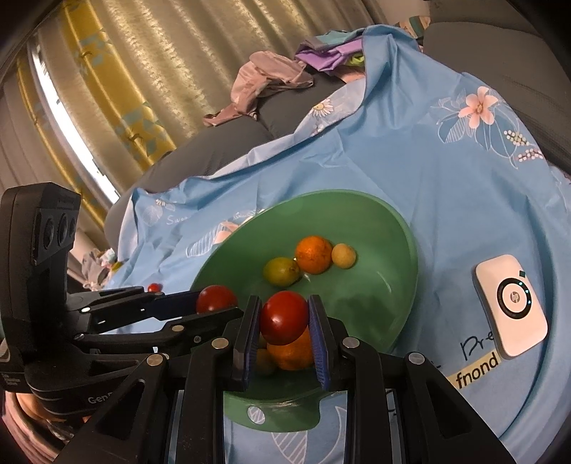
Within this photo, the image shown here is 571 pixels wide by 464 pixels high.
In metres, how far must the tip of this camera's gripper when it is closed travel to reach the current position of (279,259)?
0.119

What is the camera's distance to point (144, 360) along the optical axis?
61 millimetres

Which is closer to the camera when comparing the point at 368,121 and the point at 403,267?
the point at 403,267

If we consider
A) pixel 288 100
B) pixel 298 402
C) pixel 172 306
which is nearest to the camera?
pixel 298 402

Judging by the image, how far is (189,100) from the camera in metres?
0.822

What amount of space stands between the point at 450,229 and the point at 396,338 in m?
0.184

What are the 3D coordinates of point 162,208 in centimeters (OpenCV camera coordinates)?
(-39.6, -12.0, 63.4)

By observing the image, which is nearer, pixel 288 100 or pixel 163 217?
pixel 288 100

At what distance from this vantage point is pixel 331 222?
0.750 ft

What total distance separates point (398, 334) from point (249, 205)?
394mm

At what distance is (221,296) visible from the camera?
0.470 ft

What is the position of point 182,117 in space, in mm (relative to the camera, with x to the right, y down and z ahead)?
(-495, -622, 856)

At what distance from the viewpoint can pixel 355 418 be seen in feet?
0.142

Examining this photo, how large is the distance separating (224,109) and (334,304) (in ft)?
2.433

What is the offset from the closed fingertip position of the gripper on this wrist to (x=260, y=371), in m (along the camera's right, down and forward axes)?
(-0.022, 0.075, 0.042)

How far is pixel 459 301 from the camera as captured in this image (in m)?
0.144

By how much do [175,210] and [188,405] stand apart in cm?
69.3

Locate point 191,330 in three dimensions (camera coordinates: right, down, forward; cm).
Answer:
(-5.2, 4.8, 10.9)

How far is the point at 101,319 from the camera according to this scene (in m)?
0.105

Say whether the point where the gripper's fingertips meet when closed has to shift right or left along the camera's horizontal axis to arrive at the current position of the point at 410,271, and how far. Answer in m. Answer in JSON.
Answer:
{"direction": "right", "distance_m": 0.071}

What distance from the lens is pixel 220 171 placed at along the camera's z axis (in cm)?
58.9

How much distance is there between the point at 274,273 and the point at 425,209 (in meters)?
0.204

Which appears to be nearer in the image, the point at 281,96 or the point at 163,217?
the point at 281,96

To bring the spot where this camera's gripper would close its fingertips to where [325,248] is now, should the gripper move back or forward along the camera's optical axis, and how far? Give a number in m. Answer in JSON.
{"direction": "forward", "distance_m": 0.100}

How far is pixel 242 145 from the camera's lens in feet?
1.919

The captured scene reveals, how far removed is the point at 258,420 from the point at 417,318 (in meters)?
0.147

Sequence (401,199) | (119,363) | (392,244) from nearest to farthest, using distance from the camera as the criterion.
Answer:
(119,363) → (392,244) → (401,199)
